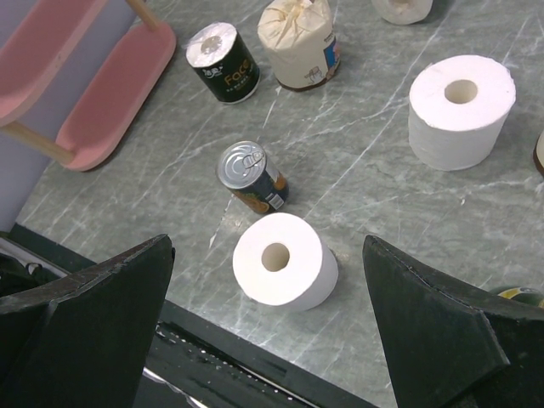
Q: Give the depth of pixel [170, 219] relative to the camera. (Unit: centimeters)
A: 59.5 centimeters.
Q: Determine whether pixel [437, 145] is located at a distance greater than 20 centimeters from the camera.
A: Yes.
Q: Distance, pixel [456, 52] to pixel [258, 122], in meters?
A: 0.342 meters.
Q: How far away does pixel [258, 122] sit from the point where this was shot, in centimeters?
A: 60.7 centimeters.
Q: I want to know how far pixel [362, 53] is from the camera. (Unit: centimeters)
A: 58.7 centimeters.
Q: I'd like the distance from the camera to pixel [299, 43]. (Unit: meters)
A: 0.499 meters.
